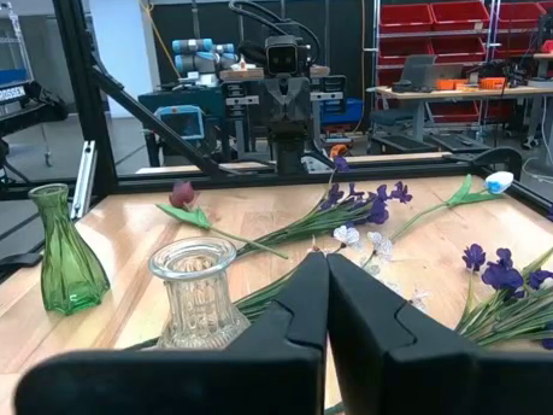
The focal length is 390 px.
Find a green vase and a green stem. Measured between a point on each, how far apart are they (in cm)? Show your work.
Green vase: pixel (75, 280), depth ≈ 39.5 cm
Green stem: pixel (265, 247), depth ≈ 50.4 cm
Difference across the image ≈ 19.0 cm
Depth difference = 50.4 - 39.5 = 10.9 cm
Distance = √(difference across the image² + depth difference²) = √(19.0² + 10.9²) = 21.9 cm
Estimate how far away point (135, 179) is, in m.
0.788
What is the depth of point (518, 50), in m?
3.882
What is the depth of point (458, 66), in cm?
312.9
